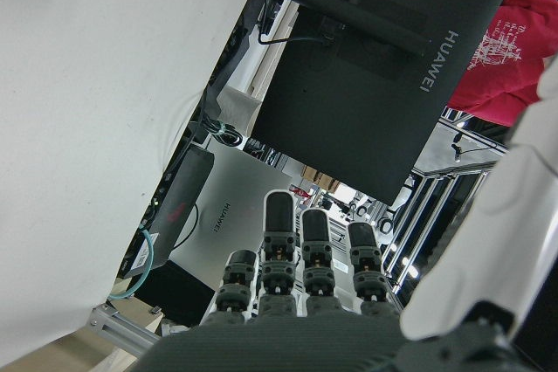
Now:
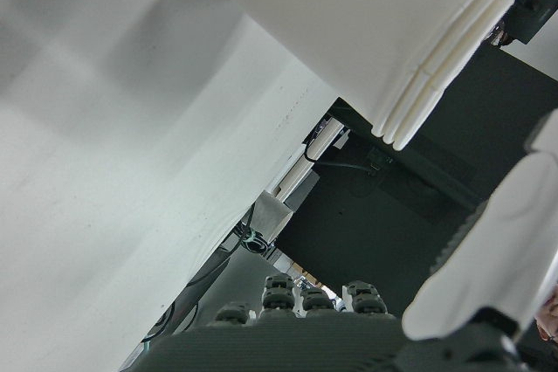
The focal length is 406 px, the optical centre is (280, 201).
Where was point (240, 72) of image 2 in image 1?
out of view
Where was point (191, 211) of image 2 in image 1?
[128, 89]
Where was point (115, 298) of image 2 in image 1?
[82, 176]
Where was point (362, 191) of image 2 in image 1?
[321, 64]
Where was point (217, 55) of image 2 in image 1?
out of view
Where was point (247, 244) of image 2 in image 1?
[221, 138]
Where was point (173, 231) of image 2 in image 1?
[117, 110]
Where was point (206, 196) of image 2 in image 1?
[139, 74]
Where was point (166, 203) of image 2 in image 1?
[92, 76]
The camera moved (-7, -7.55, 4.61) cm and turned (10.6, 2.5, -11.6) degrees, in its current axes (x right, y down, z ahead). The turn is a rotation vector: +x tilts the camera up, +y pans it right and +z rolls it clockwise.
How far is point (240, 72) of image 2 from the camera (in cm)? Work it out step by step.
Match in image 1: out of view, so can't triangulate
Depth ~ 27.1 cm
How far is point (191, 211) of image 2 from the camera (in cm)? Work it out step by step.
Match in image 1: (128, 89)
Lens distortion: small
With the camera's turn undone = (128, 89) rotated by (-10.6, -2.5, 11.6) degrees = (132, 136)
Parallax in y = 136 - 211 = -75 px
Pixels from centre = 136 - 201 = -65 px
Depth = (focal length * move down - pixels from centre * move ahead) / parallax = (406 * (-7.55) - (-65) * 4.61) / (-75) = (-3065.3 - (-299.65)) / (-75) = -2765.65 / (-75) = 36.9 cm
